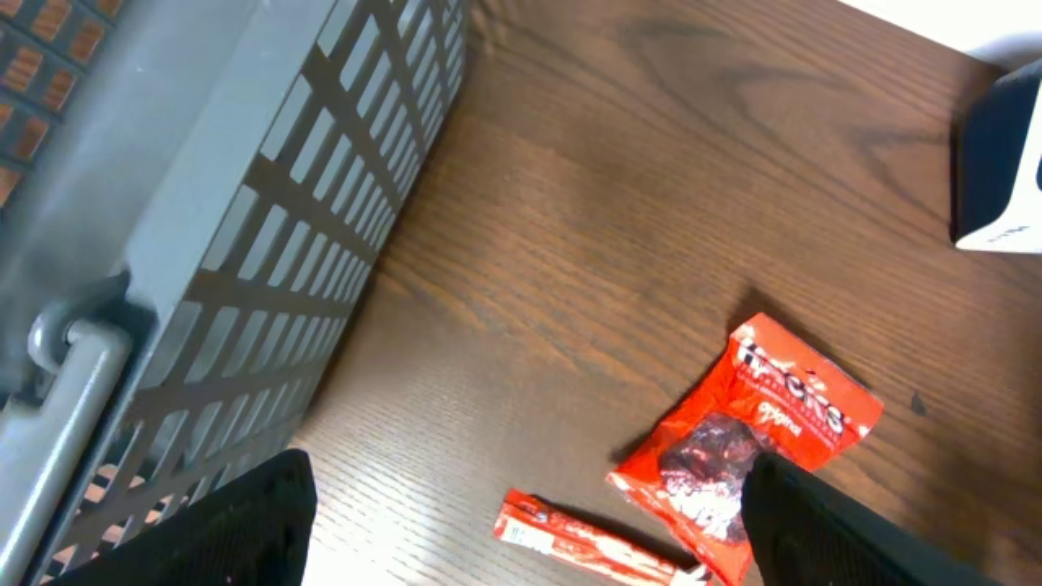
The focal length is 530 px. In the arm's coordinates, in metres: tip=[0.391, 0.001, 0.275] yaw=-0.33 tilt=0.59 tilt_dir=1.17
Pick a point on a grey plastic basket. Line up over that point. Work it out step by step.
Grey plastic basket: pixel (218, 179)
Going straight down, the gripper lands at: (503, 394)
Gap right in the picture ≈ -0.068 m
Gap up in the picture ≈ 0.061 m
Picture right, in the arm's axes = (cos(yaw), sin(yaw)) = (cos(-0.33), sin(-0.33)) = (0.946, -0.324)
Picture up, in the arm's axes = (-sin(yaw), cos(yaw)) = (0.324, 0.946)
Move = gap right * picture right + gap up * picture up = -0.068 * (0.946, -0.324) + 0.061 * (0.324, 0.946) = (-0.045, 0.080) m
New position = tip + move = (0.391, 0.001) + (-0.045, 0.080) = (0.346, 0.081) m
Length of the move = sqrt((-0.045)^2 + 0.080^2) = 0.092 m
Lined up to begin with (within 0.02 m)? 0.092 >= 0.02, so no
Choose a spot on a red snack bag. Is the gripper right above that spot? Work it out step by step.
Red snack bag: pixel (775, 401)
Going straight down, the gripper lands at: (503, 394)
Gap right in the picture ≈ 0.178 m
Gap up in the picture ≈ -0.002 m
Picture right, in the arm's axes = (cos(yaw), sin(yaw)) = (cos(-0.33), sin(-0.33)) = (0.946, -0.324)
Picture up, in the arm's axes = (-sin(yaw), cos(yaw)) = (0.324, 0.946)
Move = gap right * picture right + gap up * picture up = 0.178 * (0.946, -0.324) + (-0.002) * (0.324, 0.946) = (0.168, -0.060) m
New position = tip + move = (0.391, 0.001) + (0.168, -0.060) = (0.559, -0.059) m
Length of the move = sqrt(0.168^2 + (-0.060)^2) = 0.178 m
Lined up (within 0.02 m)? 0.178 >= 0.02, so no
